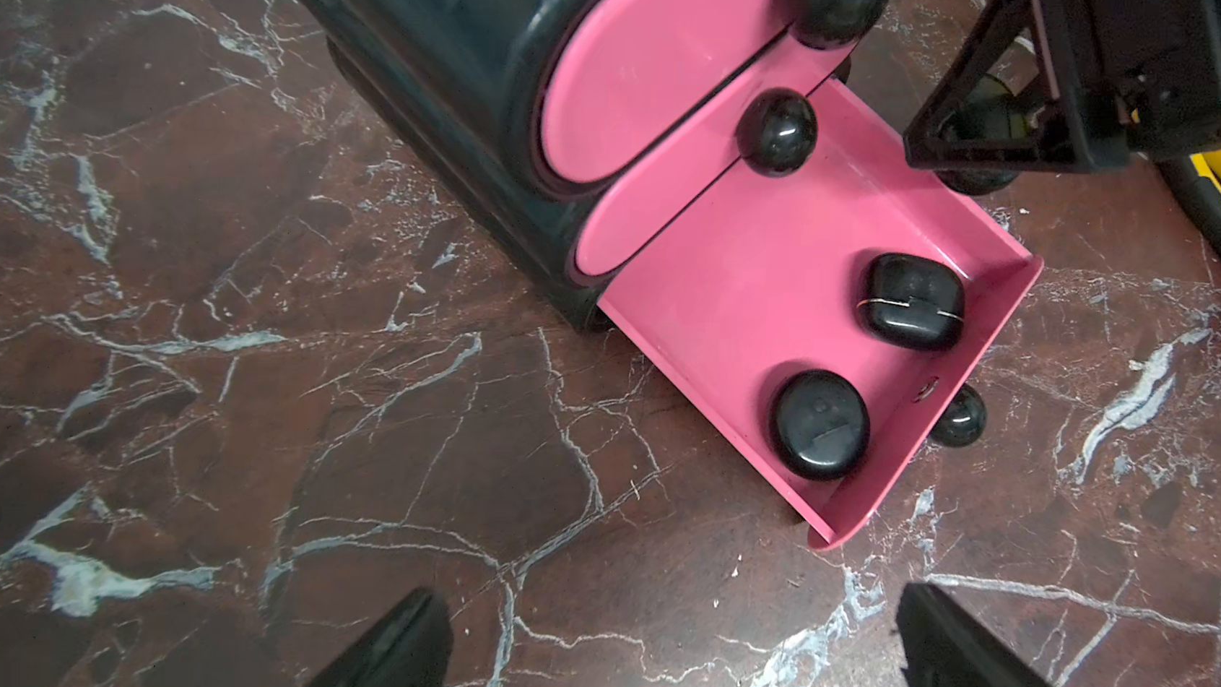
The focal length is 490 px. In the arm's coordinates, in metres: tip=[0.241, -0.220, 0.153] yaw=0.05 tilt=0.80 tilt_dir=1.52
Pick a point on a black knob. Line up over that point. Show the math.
Black knob: pixel (777, 129)
Spot straight below the gripper: (643, 546)
Gap right in the image ≈ 0.043 m
Gap up in the image ≈ 0.140 m
Image right, in the arm's axes = (cos(yaw), sin(yaw)) = (cos(0.05), sin(0.05)) = (0.999, 0.050)
Image up, in the arm's axes = (-sin(yaw), cos(yaw)) = (-0.050, 0.999)
Move = gap right × image right + gap up × image up = 0.043 × (0.999, 0.050) + 0.140 × (-0.050, 0.999) = (0.036, 0.142) m
New position = tip + move = (0.241, -0.220) + (0.036, 0.142) = (0.277, -0.078) m
Distance to move = √(0.036² + 0.142²) = 0.146 m
Lined up before the move (within 0.02 m)? 0.146 ≥ 0.02, so no
